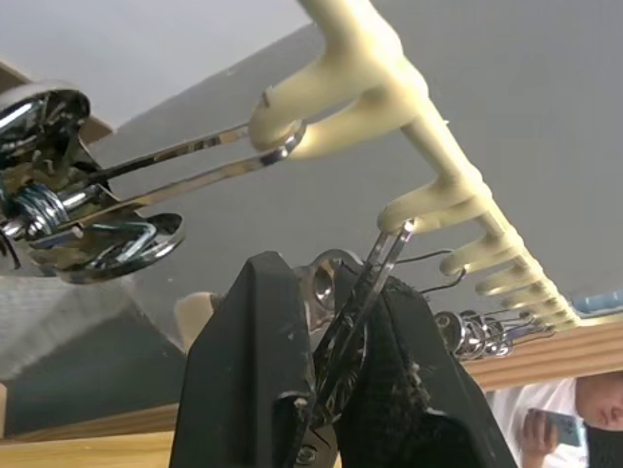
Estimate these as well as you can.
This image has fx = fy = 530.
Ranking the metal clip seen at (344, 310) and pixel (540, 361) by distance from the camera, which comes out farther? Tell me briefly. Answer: My answer is pixel (540, 361).
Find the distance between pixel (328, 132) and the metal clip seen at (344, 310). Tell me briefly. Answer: About 3.0 centimetres, straight-line.
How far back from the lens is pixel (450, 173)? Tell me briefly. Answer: It's 10.2 centimetres away.
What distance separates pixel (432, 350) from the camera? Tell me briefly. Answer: I'd say 7.2 centimetres.
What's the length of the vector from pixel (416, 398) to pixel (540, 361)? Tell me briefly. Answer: About 41.1 centimetres, straight-line.
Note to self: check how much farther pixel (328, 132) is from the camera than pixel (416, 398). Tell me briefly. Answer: Estimated 2.4 centimetres.
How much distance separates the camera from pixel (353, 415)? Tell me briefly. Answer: About 7.5 centimetres.
